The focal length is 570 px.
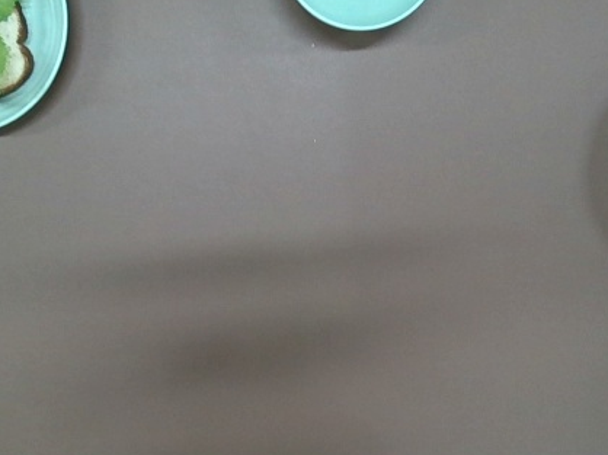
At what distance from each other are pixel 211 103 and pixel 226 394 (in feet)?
0.921

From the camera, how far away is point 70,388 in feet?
1.766

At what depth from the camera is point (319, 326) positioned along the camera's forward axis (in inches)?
21.62

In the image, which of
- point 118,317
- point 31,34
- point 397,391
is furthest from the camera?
point 397,391

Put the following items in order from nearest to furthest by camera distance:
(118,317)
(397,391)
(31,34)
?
(31,34) < (118,317) < (397,391)

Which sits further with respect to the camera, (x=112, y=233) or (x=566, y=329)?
(x=566, y=329)

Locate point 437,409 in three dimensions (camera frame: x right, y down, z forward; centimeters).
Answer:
(13.7, 18.8, 57.3)

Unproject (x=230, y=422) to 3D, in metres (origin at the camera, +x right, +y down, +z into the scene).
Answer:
(-0.075, 0.198, 0.556)

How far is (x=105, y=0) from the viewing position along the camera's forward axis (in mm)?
492

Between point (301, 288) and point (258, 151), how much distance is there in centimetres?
13.5

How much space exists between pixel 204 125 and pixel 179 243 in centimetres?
11.1

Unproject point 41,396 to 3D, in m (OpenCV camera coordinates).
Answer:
(-0.261, 0.167, 0.537)

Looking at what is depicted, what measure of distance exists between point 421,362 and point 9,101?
1.489 feet

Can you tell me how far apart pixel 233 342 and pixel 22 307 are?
20.4 cm

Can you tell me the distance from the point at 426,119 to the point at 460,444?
0.333 metres

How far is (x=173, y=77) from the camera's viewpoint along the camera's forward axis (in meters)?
0.506

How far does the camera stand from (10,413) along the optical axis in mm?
537

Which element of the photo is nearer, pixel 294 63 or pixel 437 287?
pixel 294 63

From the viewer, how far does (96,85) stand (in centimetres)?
50.1

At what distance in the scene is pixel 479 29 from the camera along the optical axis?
52.2cm

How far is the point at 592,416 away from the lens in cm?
58.8

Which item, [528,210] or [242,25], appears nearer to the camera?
[242,25]

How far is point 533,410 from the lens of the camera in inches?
22.91
